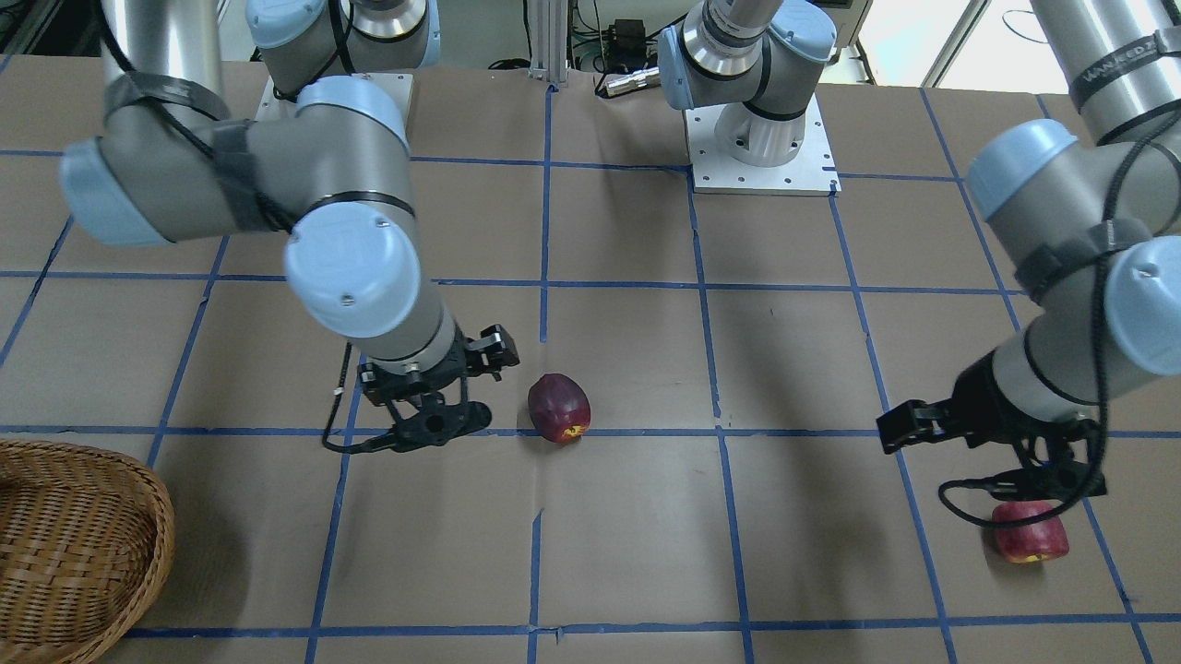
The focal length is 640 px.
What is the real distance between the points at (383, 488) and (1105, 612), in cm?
89.0
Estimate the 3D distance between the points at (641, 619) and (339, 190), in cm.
57.4
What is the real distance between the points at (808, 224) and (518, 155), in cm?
49.9
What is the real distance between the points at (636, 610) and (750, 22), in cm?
72.6
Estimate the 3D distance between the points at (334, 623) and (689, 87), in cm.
83.0
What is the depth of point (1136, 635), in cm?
76.4
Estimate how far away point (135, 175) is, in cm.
42.5
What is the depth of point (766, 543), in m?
0.796
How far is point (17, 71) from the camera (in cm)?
114.6
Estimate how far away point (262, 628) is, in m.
0.720
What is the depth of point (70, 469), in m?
0.749
